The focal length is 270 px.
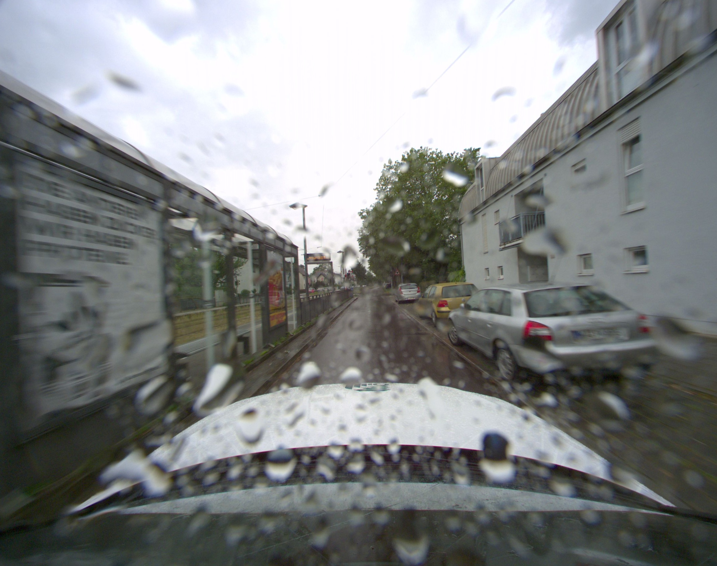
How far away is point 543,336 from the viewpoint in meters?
3.33

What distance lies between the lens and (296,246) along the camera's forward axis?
8315mm

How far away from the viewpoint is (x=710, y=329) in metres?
5.47

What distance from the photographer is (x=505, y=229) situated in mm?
11865

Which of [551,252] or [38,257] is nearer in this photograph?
[551,252]

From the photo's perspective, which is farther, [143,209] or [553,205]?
[553,205]

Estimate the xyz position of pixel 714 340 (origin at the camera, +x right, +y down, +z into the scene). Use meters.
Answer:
(6.55, 1.09, 5.01)

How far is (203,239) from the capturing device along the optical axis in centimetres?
361

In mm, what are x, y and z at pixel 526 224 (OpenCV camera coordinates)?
(6377, -2204, 10513)

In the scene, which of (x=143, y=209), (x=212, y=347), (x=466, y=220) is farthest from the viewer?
(x=466, y=220)

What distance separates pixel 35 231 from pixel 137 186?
123 feet

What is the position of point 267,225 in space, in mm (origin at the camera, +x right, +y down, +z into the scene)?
(-2514, -1445, 7045)

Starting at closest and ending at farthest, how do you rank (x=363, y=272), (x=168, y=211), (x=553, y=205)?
(x=168, y=211)
(x=553, y=205)
(x=363, y=272)

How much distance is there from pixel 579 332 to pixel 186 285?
114ft

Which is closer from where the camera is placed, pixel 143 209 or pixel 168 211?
pixel 143 209

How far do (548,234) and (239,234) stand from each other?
10758mm

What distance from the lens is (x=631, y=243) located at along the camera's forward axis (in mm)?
6999

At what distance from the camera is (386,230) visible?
26.8 metres

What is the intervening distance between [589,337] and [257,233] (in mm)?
5615

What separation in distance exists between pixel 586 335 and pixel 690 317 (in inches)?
200

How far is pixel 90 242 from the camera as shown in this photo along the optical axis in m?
28.2

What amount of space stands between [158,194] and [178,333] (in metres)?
1.53

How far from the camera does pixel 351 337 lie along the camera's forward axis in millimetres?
7912
